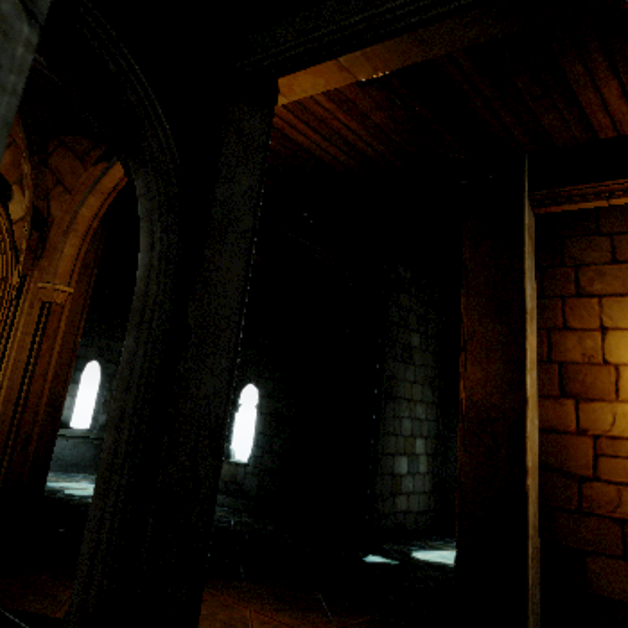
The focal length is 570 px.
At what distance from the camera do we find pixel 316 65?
4596 millimetres

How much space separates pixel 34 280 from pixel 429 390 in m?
8.92

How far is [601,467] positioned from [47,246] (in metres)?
6.38

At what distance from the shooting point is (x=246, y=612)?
617cm

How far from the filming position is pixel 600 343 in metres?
6.31

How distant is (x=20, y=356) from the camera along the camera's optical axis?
641cm

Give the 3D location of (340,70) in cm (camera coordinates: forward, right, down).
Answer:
(465, 21, -209)

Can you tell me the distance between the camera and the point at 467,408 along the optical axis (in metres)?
6.63

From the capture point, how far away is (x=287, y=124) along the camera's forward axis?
6.70 m

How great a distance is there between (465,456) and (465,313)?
1.58m

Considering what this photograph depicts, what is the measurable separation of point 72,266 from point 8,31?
7.08 metres

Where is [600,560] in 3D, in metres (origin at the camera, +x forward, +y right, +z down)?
(6.02, 2.66, 2.23)

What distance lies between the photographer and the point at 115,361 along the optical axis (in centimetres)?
1541

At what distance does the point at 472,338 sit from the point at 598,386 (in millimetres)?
1298

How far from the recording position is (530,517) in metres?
6.10

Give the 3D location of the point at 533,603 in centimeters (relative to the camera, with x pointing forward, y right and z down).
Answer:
(610, 205, 266)

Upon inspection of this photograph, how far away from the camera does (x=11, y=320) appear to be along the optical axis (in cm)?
644
